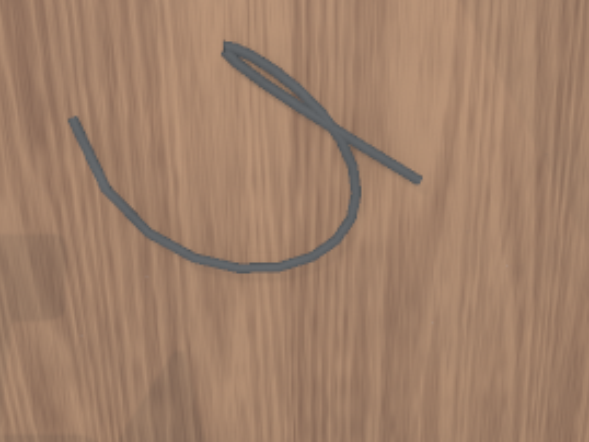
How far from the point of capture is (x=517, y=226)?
1.445 ft

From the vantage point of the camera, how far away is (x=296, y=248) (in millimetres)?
438

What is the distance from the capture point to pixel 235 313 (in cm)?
44.8

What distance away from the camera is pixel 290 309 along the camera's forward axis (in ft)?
1.474

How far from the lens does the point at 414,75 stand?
412 mm
